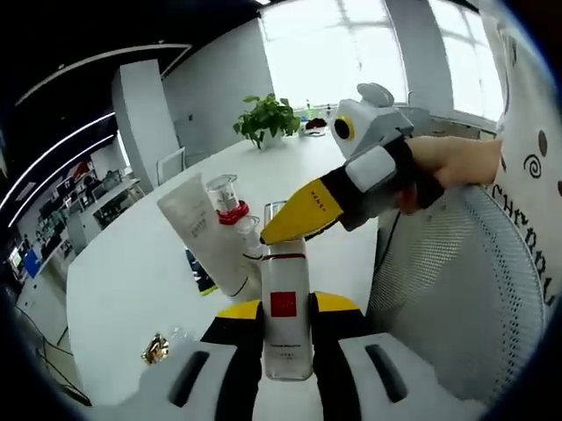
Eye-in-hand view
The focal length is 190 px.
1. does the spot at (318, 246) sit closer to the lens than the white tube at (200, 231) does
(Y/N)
N
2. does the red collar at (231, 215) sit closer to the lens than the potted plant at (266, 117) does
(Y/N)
Y
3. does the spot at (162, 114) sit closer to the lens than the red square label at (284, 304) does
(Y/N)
N
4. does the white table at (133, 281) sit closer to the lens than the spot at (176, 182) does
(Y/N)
Y
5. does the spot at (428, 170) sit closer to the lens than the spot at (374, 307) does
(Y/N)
Y
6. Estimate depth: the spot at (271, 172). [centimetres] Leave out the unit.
68.3
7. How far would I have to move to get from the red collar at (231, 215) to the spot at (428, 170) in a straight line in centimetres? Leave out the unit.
21.2
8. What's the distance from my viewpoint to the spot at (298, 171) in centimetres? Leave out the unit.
63.5
